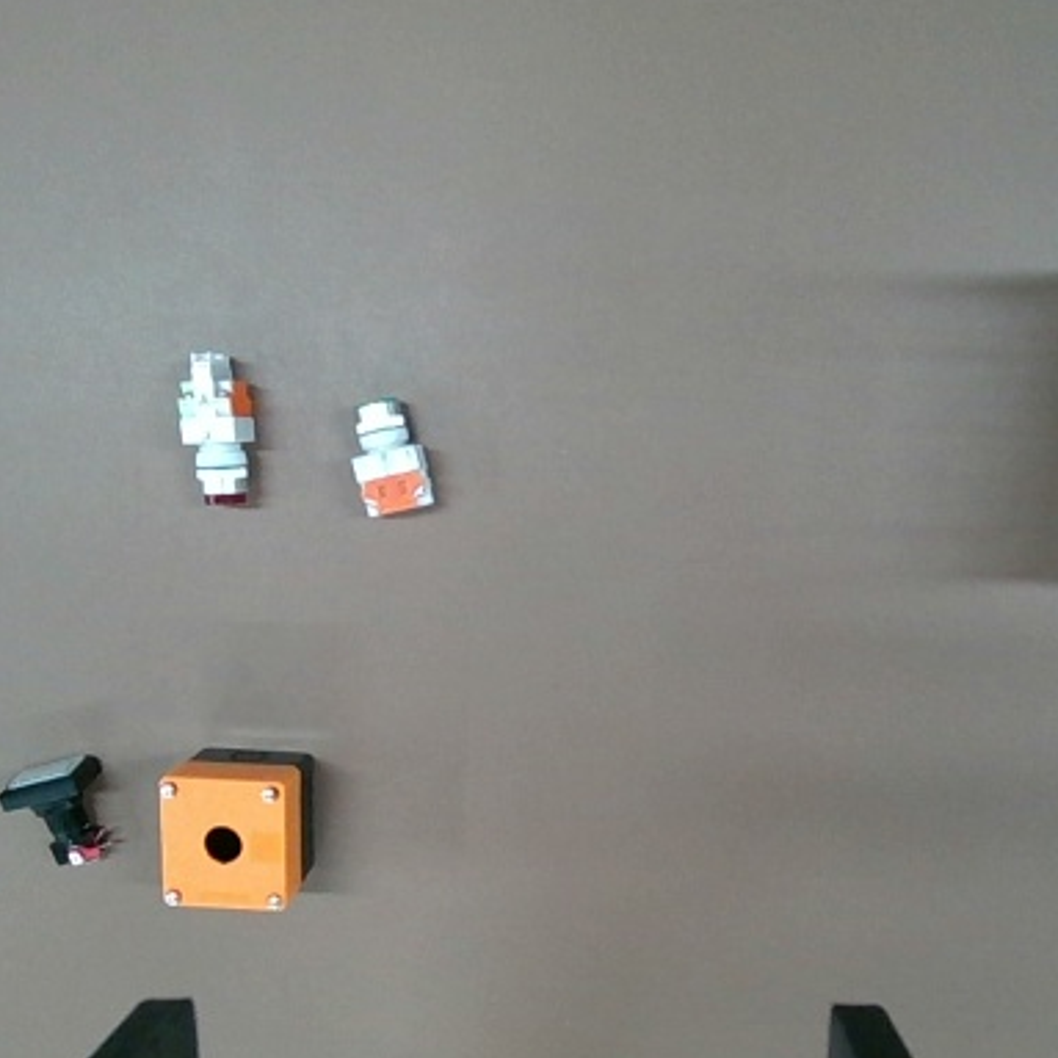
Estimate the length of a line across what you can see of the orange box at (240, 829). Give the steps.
Actual size ≈ 8.3 cm
Opposite edges: (162, 827), (311, 832)
Size in the image = √((311 - 162)² + (832 - 827)²) = 149 px
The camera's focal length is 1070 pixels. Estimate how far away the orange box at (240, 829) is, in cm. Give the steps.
Distance from the camera = focal length × actual size / size in the image = 1070 × 8.3 / 149 = 59.6 cm
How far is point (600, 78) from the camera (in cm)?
58.5
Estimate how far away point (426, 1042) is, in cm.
69.2
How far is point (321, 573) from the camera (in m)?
0.637
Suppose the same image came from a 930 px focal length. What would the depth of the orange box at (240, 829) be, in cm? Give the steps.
Distance from the camera = focal length × actual size / size in the image = 930 × 8.3 / 149 = 51.8 cm
